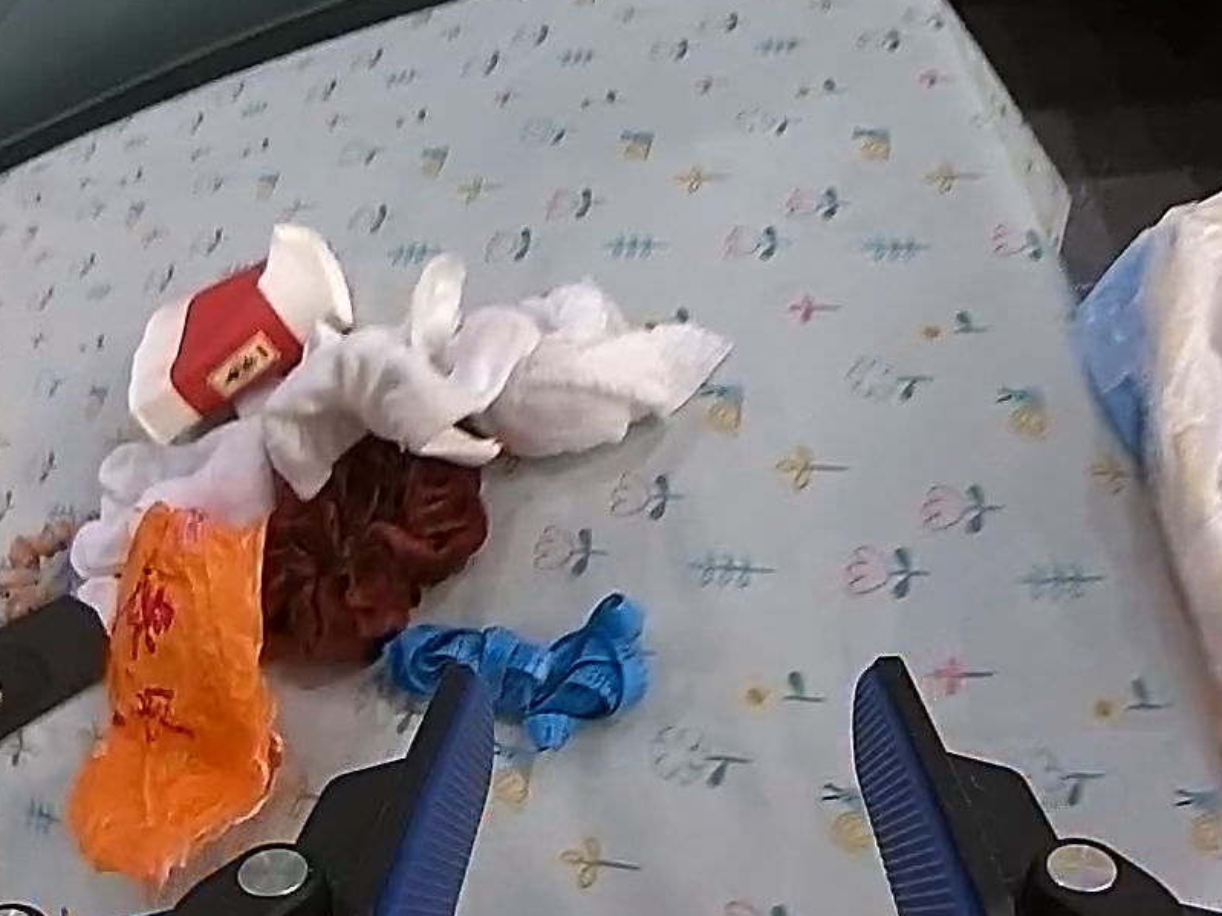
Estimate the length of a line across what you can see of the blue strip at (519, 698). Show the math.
True span ~ 3.5 cm
Edges: (509, 629), (528, 751)
Span in pixels = sqrt((528 - 509)**2 + (751 - 629)**2) = 123 px
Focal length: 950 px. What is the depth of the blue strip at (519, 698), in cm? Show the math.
Depth = focal length * true span / span in pixels = 950 * 3.5 / 123 = 27.0 cm
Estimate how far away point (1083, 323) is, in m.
0.30
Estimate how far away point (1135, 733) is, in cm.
22.9
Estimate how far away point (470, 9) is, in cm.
47.4
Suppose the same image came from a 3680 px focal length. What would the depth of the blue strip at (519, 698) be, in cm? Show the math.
Depth = focal length * true span / span in pixels = 3680 * 3.5 / 123 = 104.7 cm
